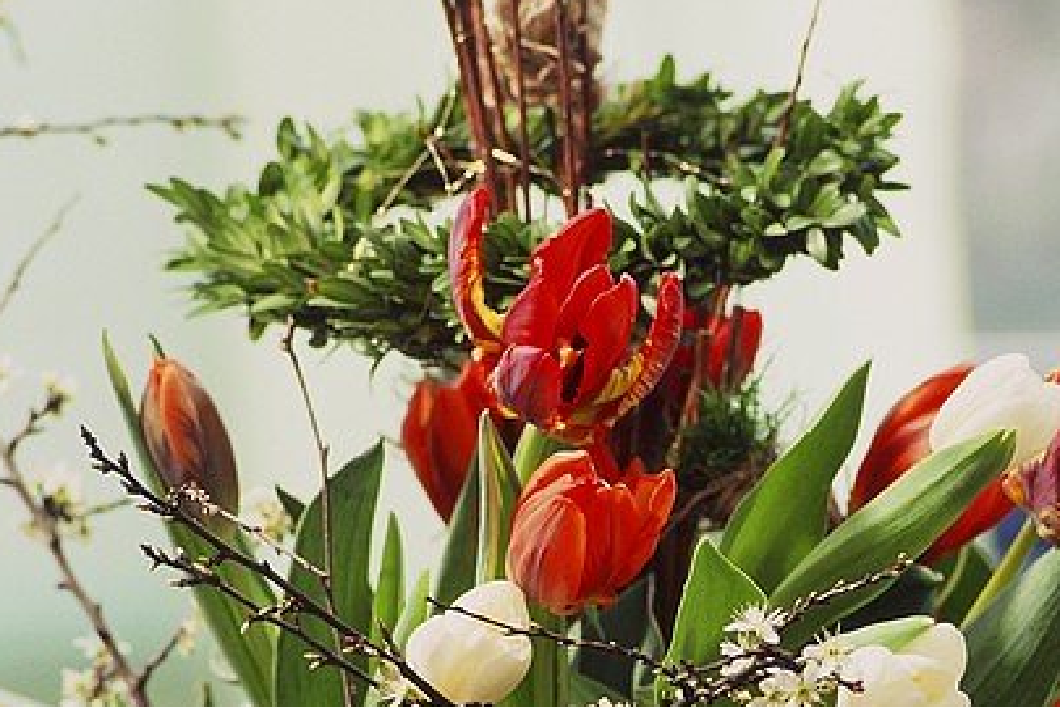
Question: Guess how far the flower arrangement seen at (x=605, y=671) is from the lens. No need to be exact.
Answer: 158 cm

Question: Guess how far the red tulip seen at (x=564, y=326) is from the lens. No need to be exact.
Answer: 146 cm

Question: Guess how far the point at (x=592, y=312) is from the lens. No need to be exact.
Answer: 146 cm

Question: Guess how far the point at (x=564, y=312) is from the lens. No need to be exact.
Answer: 146 cm

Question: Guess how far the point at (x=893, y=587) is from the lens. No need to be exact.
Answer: 159 cm

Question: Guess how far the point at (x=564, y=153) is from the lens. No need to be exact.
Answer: 161 cm

